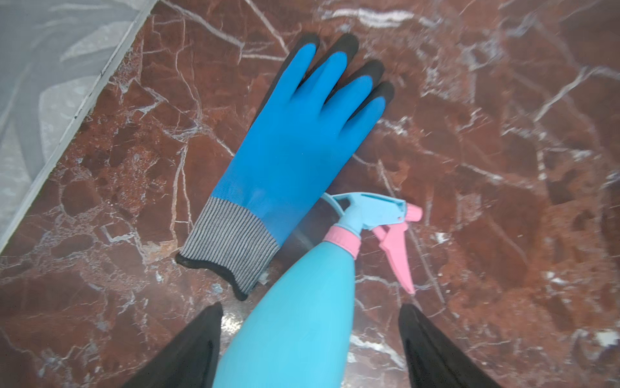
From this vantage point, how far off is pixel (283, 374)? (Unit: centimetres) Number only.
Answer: 12.8
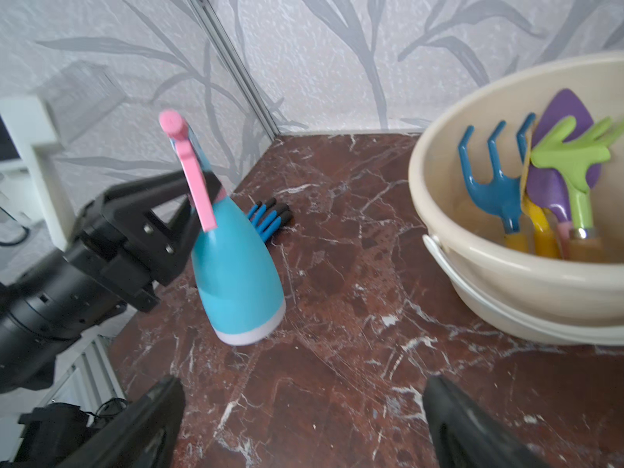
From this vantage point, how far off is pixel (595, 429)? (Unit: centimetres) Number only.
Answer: 23.9
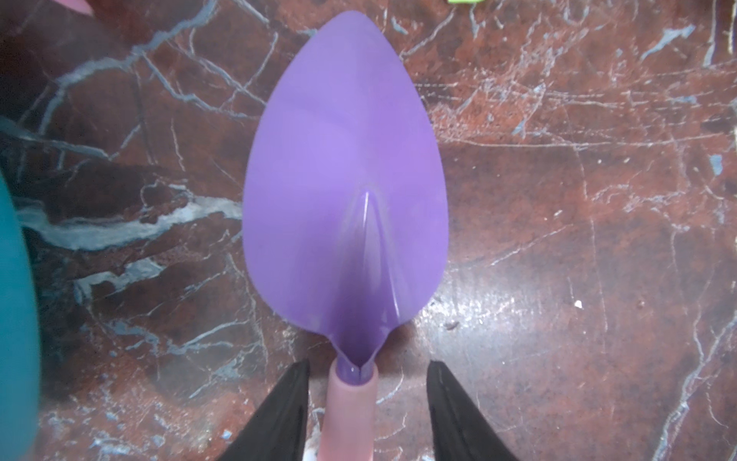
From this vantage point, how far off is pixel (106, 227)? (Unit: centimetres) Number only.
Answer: 10.0
